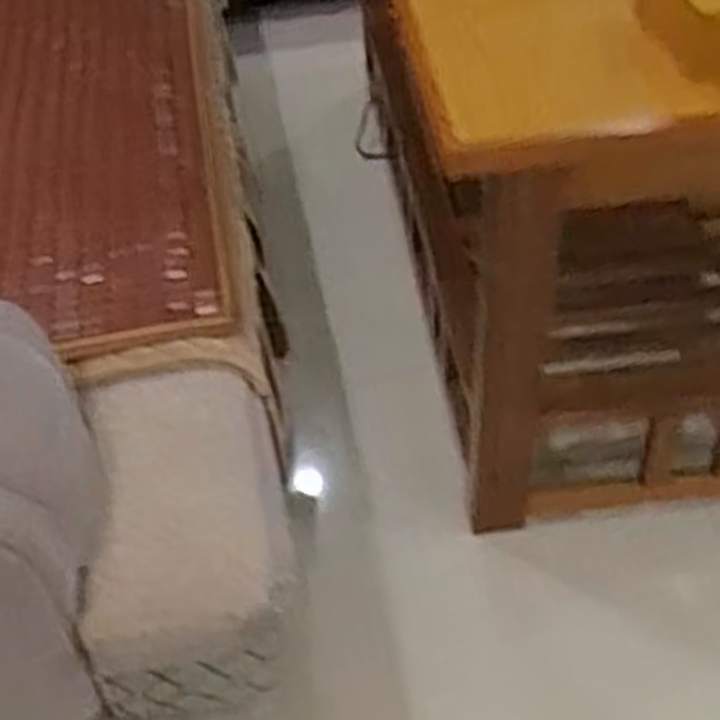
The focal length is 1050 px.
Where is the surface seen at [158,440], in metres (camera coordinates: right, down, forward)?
(-0.218, 0.086, 1.124)

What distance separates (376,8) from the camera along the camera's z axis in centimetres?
243.6

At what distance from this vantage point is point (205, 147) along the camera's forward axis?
56.18 inches

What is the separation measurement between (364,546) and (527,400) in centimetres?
34.1

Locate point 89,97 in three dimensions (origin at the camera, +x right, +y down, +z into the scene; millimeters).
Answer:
(-439, -426, 1660)

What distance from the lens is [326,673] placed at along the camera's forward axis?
136.3 centimetres

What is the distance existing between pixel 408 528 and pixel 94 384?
22.20 inches

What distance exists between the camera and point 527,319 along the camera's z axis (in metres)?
1.269

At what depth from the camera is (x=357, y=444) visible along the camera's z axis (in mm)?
1713

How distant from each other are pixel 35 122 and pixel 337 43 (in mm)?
951

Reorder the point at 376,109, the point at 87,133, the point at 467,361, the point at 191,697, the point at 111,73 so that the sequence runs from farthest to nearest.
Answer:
the point at 376,109 > the point at 111,73 > the point at 87,133 > the point at 467,361 > the point at 191,697

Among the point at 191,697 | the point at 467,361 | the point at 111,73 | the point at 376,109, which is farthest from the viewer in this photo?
the point at 376,109

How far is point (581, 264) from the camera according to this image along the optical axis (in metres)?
1.547

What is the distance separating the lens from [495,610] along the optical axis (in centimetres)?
141.9

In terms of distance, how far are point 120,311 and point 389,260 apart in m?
1.037

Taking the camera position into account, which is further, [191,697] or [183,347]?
[183,347]

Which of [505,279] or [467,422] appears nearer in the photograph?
[505,279]

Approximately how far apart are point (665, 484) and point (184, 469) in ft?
2.310

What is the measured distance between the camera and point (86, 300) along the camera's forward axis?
126.5cm

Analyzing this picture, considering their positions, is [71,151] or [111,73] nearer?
[71,151]

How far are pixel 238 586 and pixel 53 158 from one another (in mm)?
821

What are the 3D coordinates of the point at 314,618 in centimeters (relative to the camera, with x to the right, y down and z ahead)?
(-6.3, 34.3, 142.0)

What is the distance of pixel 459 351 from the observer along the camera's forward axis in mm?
1420
